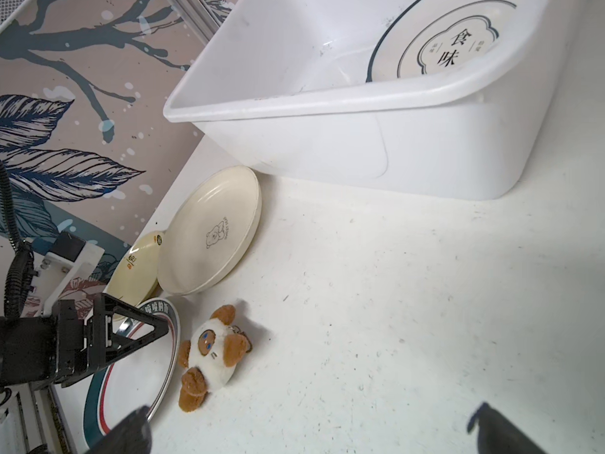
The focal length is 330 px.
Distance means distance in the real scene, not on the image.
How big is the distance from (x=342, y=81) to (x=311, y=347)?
370 millimetres

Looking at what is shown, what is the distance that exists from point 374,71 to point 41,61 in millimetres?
576

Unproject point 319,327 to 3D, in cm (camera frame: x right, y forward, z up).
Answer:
(1.7, 31.1, -9.1)

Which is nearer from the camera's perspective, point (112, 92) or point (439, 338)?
point (439, 338)

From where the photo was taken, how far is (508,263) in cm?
24.3

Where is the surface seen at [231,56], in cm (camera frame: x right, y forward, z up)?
(-10.0, 48.2, 22.7)

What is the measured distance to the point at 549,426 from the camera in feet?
0.61

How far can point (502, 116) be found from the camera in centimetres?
19.8

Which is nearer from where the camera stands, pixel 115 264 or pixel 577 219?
pixel 577 219

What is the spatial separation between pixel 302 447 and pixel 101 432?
0.29m

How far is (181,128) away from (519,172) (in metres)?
0.69

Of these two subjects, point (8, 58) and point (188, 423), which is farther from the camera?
point (8, 58)

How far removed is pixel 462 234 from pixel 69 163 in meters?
0.68

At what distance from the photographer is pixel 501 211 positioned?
0.27 meters

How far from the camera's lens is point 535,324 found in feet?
0.70

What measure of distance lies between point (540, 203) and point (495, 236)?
0.04 m

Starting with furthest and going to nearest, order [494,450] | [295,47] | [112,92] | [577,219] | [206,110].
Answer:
[112,92]
[295,47]
[206,110]
[577,219]
[494,450]

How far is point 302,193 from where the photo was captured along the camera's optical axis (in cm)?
42.7

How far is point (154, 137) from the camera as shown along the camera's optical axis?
721mm

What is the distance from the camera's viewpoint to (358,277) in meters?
0.31

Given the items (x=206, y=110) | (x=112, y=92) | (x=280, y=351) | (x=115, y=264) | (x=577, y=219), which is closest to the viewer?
(x=577, y=219)

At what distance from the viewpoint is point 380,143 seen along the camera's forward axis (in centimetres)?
25.5

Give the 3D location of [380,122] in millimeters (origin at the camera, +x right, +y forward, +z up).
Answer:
(55, 231, 68)
